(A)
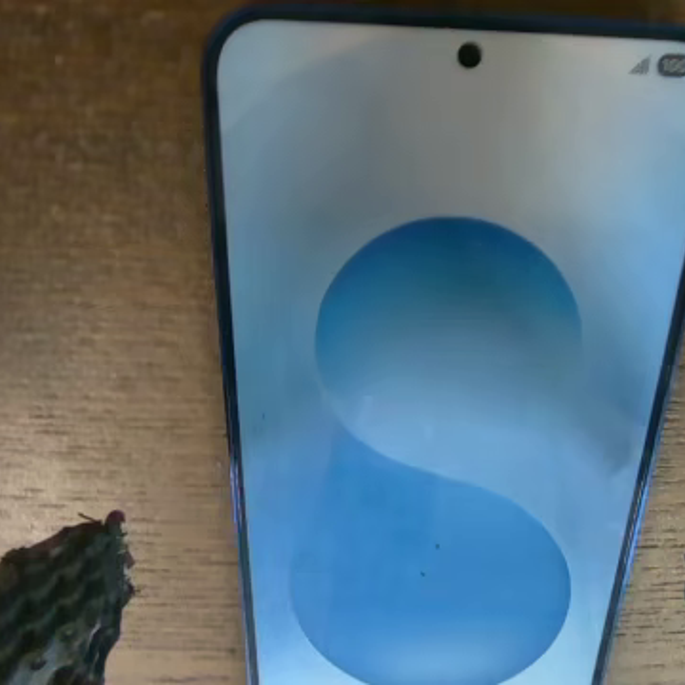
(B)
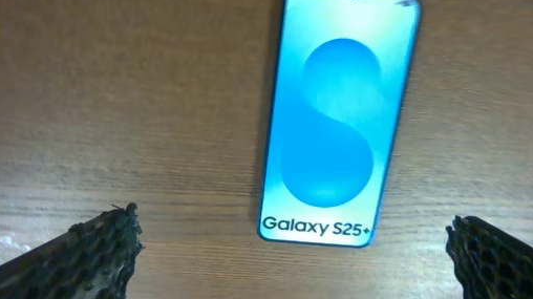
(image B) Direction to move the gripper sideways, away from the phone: left.
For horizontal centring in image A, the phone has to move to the left.
